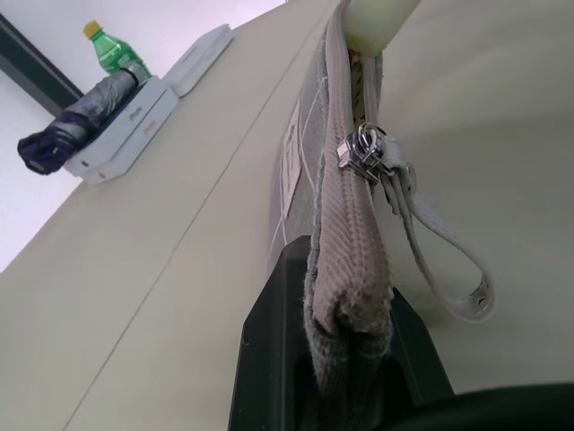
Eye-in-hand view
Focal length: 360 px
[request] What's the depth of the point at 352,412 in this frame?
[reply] About 6.4 centimeters.
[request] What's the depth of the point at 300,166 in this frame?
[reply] About 12.7 centimeters.
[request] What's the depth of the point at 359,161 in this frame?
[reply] About 6.7 centimeters.
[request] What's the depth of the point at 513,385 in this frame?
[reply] About 11.0 centimeters.
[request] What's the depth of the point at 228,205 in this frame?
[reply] About 28.5 centimeters.
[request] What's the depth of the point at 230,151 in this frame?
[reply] About 34.6 centimeters.
